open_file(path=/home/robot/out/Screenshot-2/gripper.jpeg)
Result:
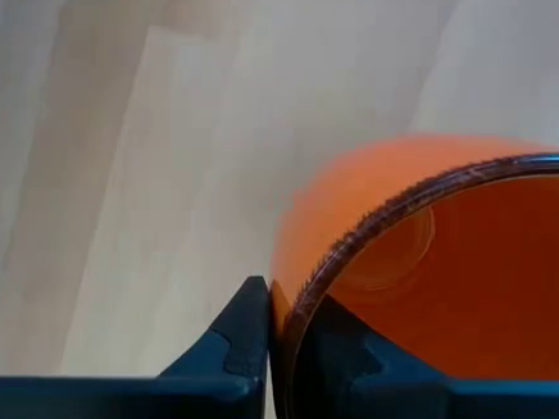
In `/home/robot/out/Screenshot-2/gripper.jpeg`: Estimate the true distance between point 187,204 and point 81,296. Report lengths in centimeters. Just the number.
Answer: 8.4
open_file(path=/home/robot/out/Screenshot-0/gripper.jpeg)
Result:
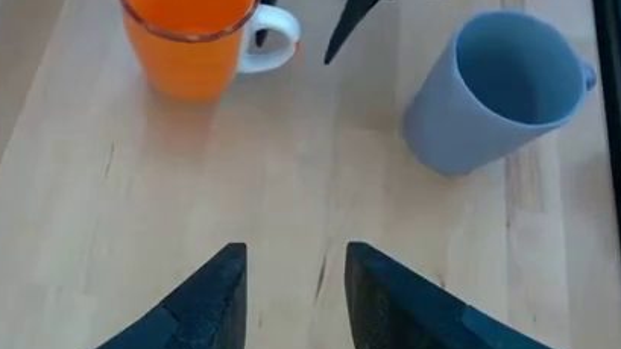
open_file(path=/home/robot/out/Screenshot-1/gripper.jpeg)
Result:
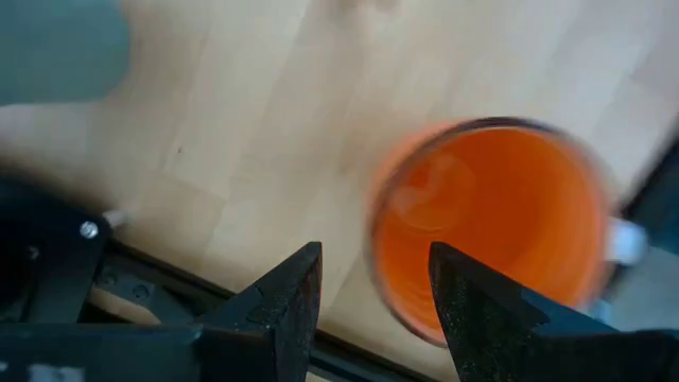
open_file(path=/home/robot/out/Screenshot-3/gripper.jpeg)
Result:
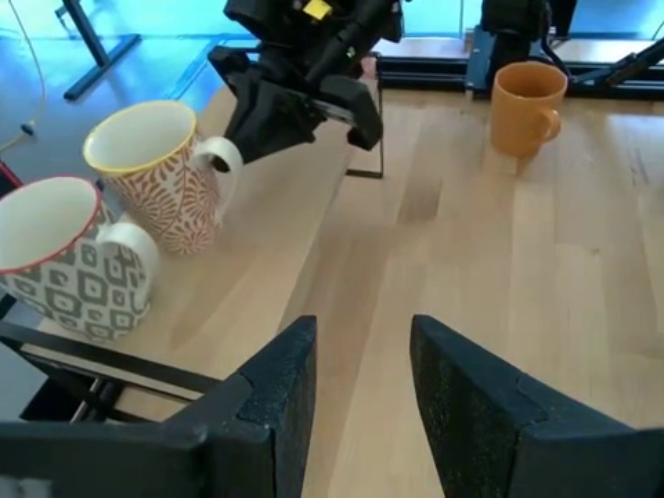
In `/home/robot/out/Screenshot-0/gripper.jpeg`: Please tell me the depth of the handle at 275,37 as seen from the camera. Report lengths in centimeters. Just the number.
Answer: 35.7
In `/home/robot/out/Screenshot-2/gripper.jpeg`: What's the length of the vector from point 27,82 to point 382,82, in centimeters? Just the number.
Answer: 18.8
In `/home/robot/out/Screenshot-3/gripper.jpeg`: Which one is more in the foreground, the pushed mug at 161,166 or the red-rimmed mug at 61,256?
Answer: red-rimmed mug
